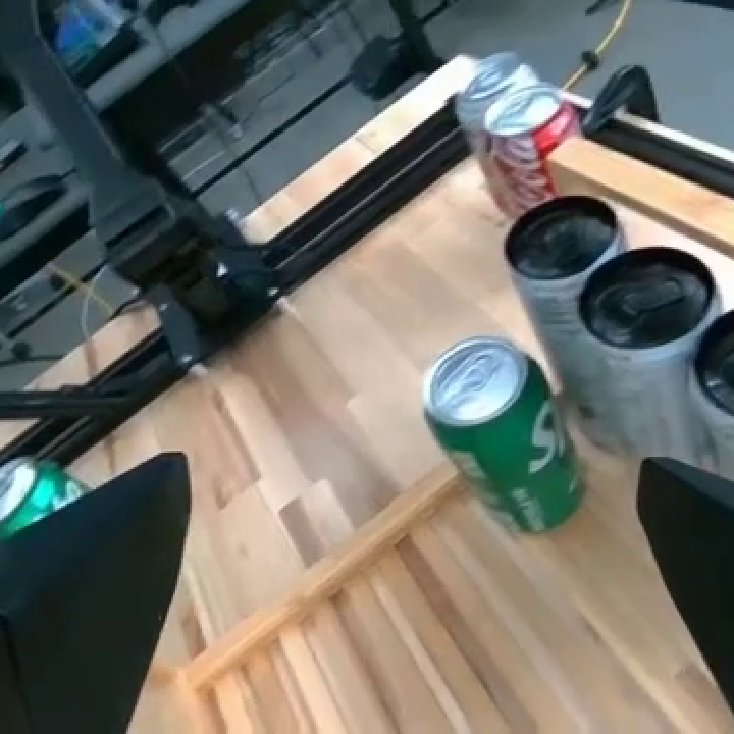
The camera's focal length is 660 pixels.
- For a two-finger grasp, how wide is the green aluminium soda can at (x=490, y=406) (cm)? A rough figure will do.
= 6
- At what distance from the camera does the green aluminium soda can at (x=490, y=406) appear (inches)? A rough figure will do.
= 12
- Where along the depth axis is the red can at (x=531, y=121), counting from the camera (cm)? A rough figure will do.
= 45
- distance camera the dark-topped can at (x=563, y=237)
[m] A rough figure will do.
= 0.32
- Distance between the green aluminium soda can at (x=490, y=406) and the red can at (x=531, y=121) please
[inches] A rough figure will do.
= 9
